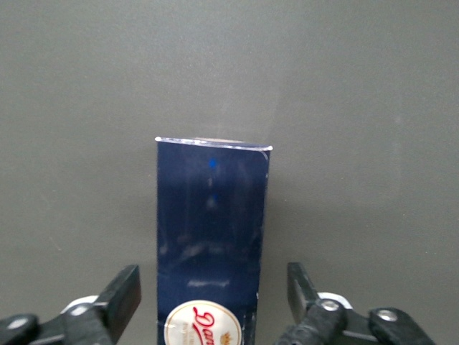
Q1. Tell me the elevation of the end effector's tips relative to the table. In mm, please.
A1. I'd estimate 64 mm.

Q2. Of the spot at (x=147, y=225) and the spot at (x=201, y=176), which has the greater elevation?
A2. It's the spot at (x=201, y=176).

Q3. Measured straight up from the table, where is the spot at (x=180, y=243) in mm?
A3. It's 98 mm up.

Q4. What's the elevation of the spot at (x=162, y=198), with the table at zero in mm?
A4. Its height is 96 mm.

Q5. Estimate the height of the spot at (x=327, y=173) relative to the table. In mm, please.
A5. Its height is 0 mm.

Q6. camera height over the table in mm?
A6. The camera is at 219 mm.

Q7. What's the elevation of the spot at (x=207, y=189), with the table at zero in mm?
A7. Its height is 98 mm.

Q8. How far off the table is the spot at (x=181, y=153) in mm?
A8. It's 98 mm up.

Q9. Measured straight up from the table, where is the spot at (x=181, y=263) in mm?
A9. It's 98 mm up.

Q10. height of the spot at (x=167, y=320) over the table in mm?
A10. Its height is 98 mm.

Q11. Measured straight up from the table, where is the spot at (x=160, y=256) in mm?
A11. Its height is 97 mm.

